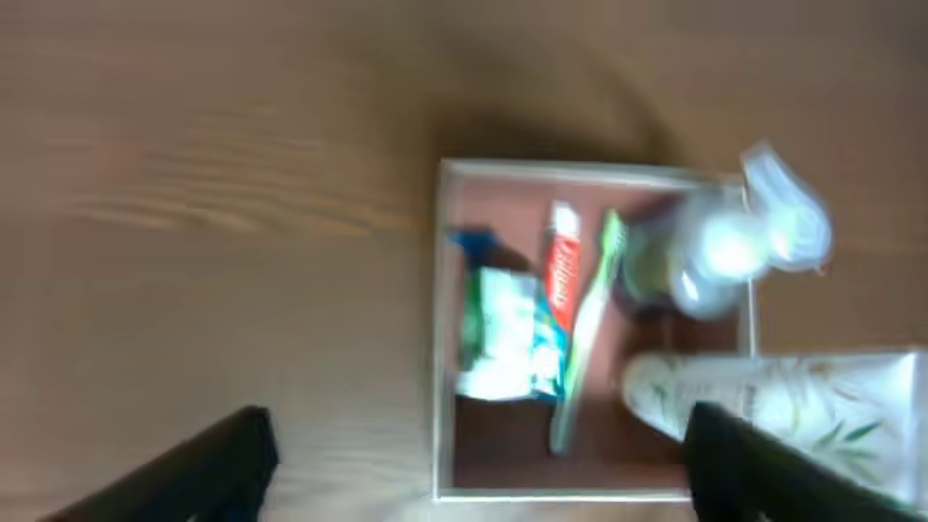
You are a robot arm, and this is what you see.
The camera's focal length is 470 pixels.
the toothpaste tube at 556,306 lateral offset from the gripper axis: Right 6.6 centimetres
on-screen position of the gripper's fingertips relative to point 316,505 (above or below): Above
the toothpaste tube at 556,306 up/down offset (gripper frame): Down 11.1 centimetres
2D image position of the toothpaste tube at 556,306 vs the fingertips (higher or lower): Higher
